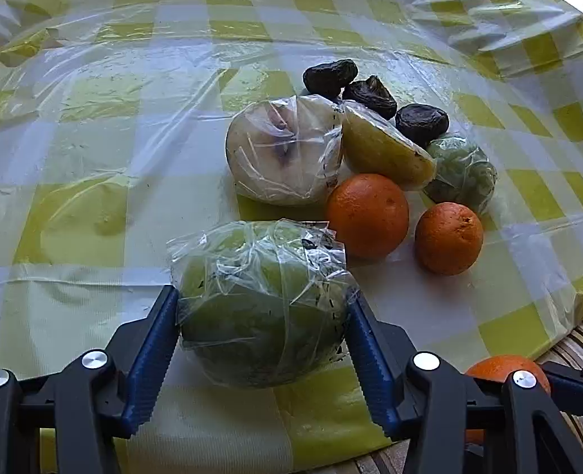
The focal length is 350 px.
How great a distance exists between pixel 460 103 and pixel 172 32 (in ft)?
0.953

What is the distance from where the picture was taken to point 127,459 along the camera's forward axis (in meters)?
0.098

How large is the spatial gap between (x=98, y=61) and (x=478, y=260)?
0.318 meters

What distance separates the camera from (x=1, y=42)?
21.8 cm

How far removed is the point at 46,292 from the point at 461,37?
557 millimetres

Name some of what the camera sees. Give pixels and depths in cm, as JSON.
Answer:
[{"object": "checked cloth", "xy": [35, 148], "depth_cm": 16.6}, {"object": "wrapped green fruit", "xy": [263, 304], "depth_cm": 9.5}, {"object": "fruit group", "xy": [350, 155], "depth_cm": 16.7}]

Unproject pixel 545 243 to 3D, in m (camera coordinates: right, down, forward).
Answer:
(0.196, 0.009, 0.216)

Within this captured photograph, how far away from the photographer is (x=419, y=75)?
316 mm

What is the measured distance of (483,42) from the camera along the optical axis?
398 millimetres

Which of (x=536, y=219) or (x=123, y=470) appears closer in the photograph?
(x=123, y=470)

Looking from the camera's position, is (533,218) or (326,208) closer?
(326,208)

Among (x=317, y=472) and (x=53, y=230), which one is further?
(x=53, y=230)

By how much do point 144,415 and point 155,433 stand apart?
4.4 centimetres

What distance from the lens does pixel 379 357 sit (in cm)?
8.5

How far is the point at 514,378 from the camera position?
0.069 meters

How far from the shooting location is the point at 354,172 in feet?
0.554

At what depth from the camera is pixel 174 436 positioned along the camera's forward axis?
0.342 feet

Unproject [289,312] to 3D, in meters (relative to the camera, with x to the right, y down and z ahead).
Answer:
(0.000, 0.021, 0.096)
